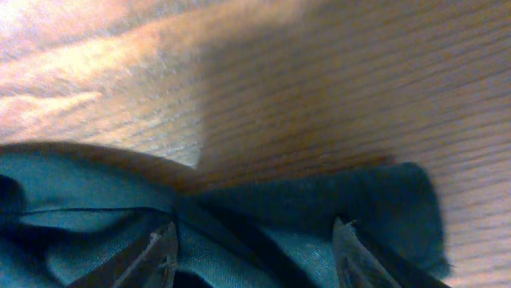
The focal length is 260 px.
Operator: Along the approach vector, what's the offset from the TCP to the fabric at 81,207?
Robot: Estimated 1.3 centimeters.
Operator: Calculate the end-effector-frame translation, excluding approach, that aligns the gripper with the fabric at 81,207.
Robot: That's 7.1 centimeters to the left and 0.3 centimeters up.
